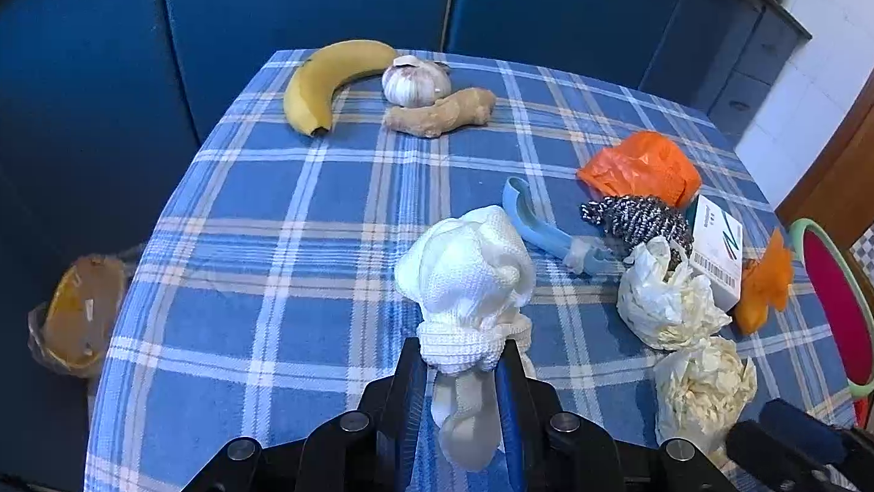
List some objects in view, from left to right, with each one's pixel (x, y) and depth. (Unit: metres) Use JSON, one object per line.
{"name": "yellow banana", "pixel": [309, 91], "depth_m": 0.238}
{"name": "garlic bulb", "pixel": [410, 81], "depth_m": 0.266}
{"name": "ginger root", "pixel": [474, 106], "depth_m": 0.271}
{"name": "light blue strap", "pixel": [517, 202], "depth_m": 0.209}
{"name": "orange plastic bag", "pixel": [646, 163], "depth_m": 0.232}
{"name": "crumpled white paper", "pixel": [679, 311], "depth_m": 0.150}
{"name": "crumpled white paper", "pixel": [703, 389], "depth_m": 0.134}
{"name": "white medicine box", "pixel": [717, 254], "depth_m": 0.220}

